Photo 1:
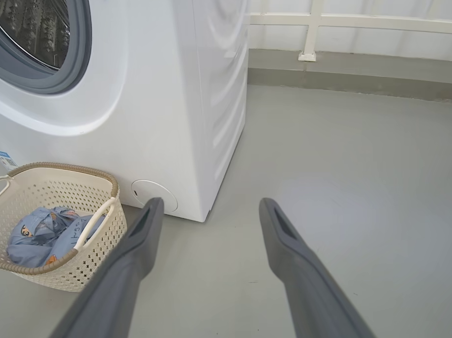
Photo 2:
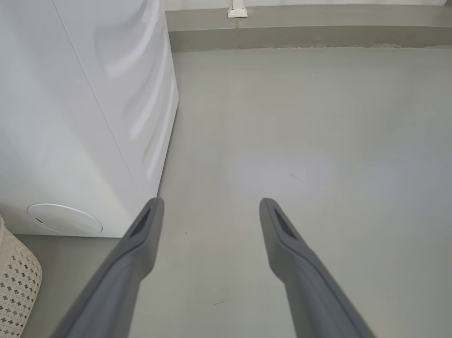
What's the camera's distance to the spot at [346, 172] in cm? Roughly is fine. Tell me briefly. 49 cm, roughly.
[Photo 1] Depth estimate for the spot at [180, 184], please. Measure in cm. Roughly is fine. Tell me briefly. Close to 44 cm.
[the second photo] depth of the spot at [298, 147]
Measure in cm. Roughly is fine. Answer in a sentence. The depth is 54 cm.
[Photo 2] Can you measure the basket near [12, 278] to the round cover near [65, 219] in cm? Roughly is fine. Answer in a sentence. It's about 9 cm.
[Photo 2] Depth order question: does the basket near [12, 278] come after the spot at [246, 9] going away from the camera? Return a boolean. False
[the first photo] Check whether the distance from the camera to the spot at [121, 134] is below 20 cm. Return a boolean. False
